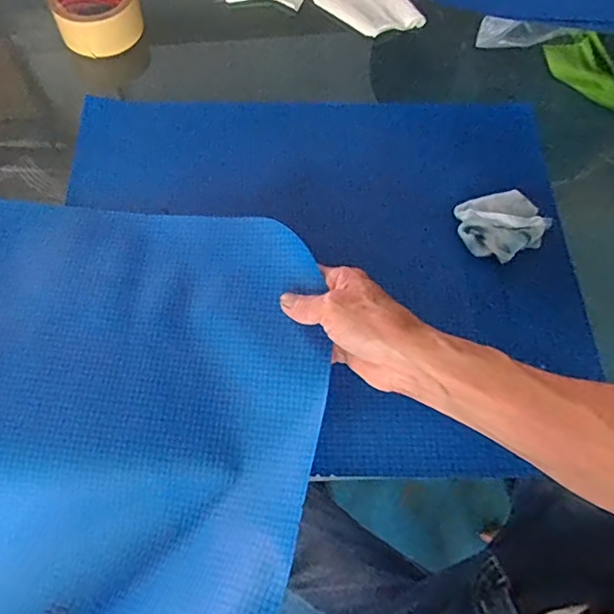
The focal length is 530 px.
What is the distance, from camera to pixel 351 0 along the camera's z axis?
1.905ft

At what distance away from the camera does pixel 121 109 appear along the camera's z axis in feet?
1.65

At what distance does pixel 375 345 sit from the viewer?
37.3 centimetres

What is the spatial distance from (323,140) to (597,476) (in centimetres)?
36.7

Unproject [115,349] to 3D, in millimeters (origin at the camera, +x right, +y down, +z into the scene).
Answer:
(-173, 37, 470)

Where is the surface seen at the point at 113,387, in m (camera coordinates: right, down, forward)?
(-0.171, 0.070, 0.463)

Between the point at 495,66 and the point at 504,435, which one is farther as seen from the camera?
the point at 495,66

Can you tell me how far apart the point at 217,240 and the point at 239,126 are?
0.15 metres

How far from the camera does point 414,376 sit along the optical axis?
37.4cm

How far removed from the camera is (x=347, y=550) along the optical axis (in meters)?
0.58

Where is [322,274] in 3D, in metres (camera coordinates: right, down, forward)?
(0.011, -0.027, 0.423)

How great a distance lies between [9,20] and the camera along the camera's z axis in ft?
2.07

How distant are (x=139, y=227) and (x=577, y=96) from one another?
465 millimetres

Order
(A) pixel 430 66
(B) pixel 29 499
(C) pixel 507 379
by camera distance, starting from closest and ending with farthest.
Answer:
(C) pixel 507 379 < (B) pixel 29 499 < (A) pixel 430 66

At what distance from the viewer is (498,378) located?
36.5 cm

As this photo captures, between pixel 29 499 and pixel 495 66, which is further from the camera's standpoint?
pixel 495 66

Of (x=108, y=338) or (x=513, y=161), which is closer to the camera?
(x=108, y=338)

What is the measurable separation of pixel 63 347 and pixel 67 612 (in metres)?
0.20

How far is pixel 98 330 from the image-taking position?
1.546ft

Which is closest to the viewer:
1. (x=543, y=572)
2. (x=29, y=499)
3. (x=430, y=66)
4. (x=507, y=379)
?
(x=507, y=379)

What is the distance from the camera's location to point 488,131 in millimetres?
531

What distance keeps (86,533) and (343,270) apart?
290mm

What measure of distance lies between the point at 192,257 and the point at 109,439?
0.559ft
